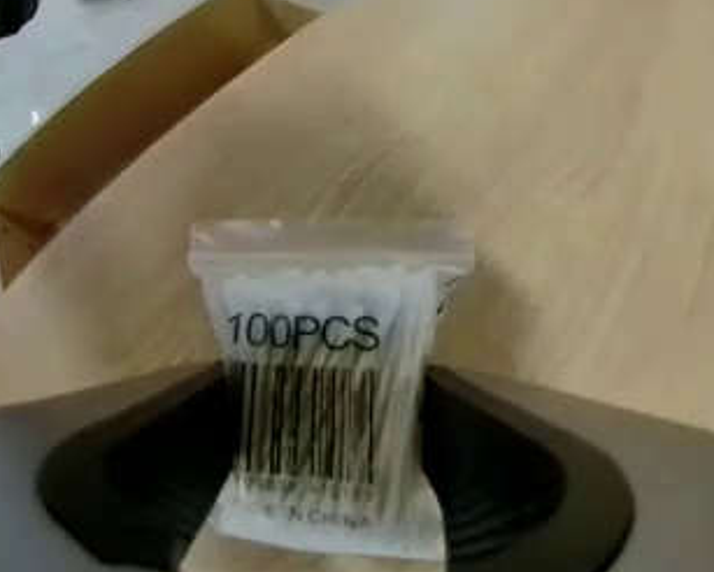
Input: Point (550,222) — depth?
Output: Roughly 5.1 inches
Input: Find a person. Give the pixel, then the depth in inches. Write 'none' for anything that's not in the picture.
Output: none
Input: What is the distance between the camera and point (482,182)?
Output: Roughly 5.2 inches
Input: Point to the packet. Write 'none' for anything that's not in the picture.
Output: (326,389)
